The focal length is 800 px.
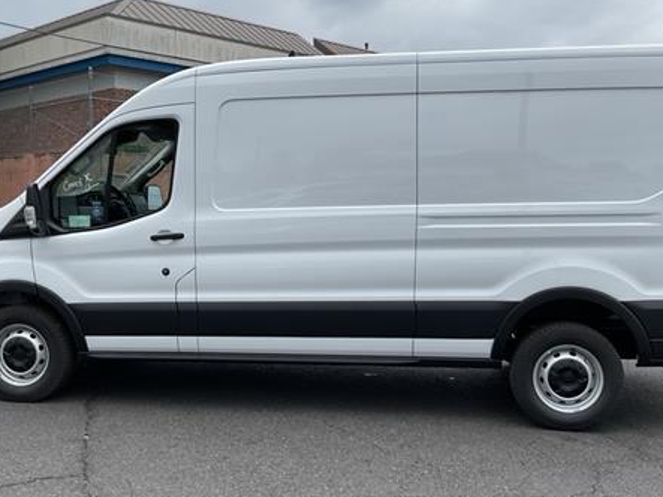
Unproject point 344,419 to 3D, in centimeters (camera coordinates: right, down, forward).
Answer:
(9, 114, 536)

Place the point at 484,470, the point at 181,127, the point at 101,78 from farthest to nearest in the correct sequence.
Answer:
1. the point at 101,78
2. the point at 181,127
3. the point at 484,470

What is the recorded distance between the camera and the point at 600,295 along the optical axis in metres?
4.96

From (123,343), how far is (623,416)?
3476 mm

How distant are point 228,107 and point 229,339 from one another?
1567 millimetres

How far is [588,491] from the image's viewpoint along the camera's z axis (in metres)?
4.16

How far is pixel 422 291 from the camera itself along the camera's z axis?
5.15 m

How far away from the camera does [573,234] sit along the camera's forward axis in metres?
4.96

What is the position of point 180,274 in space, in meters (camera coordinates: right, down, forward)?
(-1.02, 0.18, 5.40)

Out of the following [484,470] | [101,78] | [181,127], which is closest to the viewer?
[484,470]

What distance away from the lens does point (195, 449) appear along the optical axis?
4.77 metres

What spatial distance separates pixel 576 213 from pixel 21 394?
400 centimetres

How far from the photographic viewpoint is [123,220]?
550cm

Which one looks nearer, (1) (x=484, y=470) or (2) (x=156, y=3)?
(1) (x=484, y=470)

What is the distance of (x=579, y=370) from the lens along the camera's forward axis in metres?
5.11

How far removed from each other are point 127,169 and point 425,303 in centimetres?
226

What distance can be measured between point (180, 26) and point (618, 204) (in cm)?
2238

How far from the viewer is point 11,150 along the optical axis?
27.2 meters

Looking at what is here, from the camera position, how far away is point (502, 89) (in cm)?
503

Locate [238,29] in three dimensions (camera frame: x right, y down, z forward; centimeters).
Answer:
(-327, -773, 2795)

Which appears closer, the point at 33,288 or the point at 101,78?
the point at 33,288

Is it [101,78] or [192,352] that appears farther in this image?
[101,78]

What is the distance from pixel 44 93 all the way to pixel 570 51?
23.6 meters
